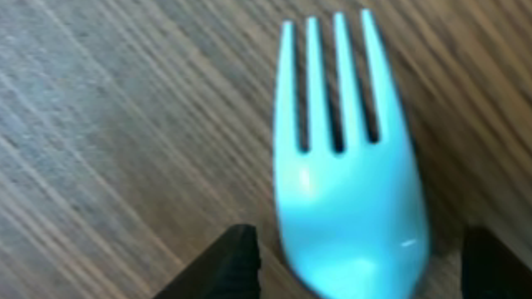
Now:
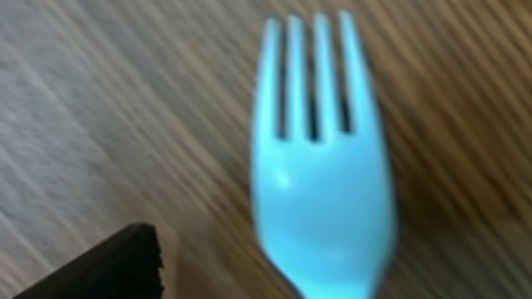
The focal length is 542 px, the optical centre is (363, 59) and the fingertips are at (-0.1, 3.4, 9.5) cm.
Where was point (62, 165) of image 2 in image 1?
[67, 90]
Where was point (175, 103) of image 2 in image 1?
[183, 21]
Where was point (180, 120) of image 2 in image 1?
[189, 39]
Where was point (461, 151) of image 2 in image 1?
[496, 69]
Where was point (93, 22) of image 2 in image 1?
out of view
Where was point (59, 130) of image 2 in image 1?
[62, 53]
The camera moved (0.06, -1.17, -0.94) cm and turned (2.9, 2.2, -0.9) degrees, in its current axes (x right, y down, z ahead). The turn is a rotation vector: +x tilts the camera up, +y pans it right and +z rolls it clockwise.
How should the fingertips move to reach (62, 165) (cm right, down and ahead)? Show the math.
Match in image 1: (67, 90)
Lens distortion: small
Without the rotation = (67, 90) rotated by (-2.9, -2.2, 0.9) degrees = (37, 114)
Disparity in y = 114 − 165 = -51 px
Pixels from centre = 114 − 59 = 55 px
Depth = (focal length × move down − pixels from centre × move ahead) ÷ disparity = (542 × (-1.17) − 55 × (-0.94)) ÷ (-51) = (-634.14 − (-51.7)) ÷ (-51) = -582.44 ÷ (-51) = 11.4 cm
Right of the camera = (x − centre x) × depth ÷ focal length = (62 − 363) × 11.4 ÷ 542 = -6.3 cm
Down from the camera = (y − centre y) × depth ÷ focal length = (165 − 59) × 11.4 ÷ 542 = 2.2 cm
From the fingertips = (right, down, depth) − fingertips = (-6.3, 2.2, 11.4) − (-0.1, 3.4, 9.5) = (-6.2, -1.2, 1.9) cm
Between the fingers? no
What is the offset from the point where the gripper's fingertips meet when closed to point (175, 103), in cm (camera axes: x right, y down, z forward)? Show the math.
Match in image 1: (183, 21)
Lens distortion: small
Without the rotation = (183, 21) rotated by (-2.9, -2.2, 0.9) degrees = (160, 45)
Disparity in y = 45 − 103 = -58 px
Pixels from centre = 45 − 59 = -14 px
Depth = (focal length × move down − pixels from centre × move ahead) ÷ disparity = (542 × (-1.17) − (-14) × (-0.94)) ÷ (-58) = (-634.14 − 13.16) ÷ (-58) = -647.3 ÷ (-58) = 11.2 cm
Right of the camera = (x − centre x) × depth ÷ focal length = (175 − 363) × 11.2 ÷ 542 = -3.9 cm
Down from the camera = (y − centre y) × depth ÷ focal length = (103 − 59) × 11.2 ÷ 542 = 0.9 cm
From the fingertips = (right, down, depth) − fingertips = (-3.9, 0.9, 11.2) − (-0.1, 3.4, 9.5) = (-3.8, -2.5, 1.7) cm
Between the fingers? no
